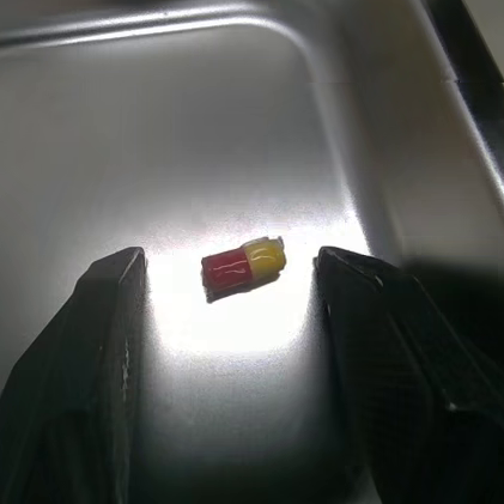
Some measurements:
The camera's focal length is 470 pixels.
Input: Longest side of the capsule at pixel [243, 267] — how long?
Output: 1.8 centimetres
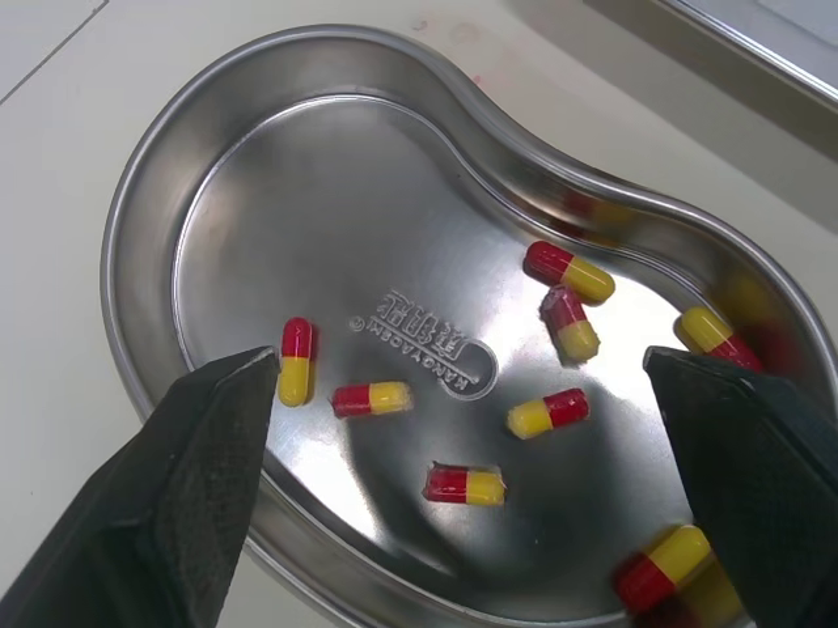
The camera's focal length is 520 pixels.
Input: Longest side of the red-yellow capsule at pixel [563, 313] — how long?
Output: 1.8 centimetres
